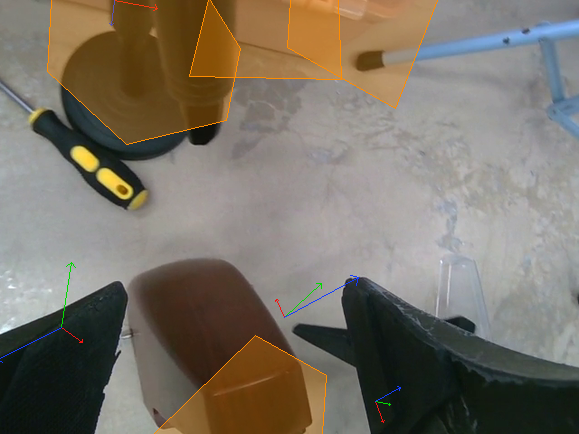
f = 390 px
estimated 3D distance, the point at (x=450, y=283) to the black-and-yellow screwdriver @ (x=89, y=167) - 14.5 in.
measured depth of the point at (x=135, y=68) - 10.4 in.
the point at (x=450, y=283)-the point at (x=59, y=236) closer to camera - The point at (x=59, y=236).
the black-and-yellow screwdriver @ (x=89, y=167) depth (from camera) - 10.9 in.
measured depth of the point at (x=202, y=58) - 6.0 in.
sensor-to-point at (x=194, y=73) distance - 6.1 in.
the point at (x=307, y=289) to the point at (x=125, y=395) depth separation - 2.7 in.
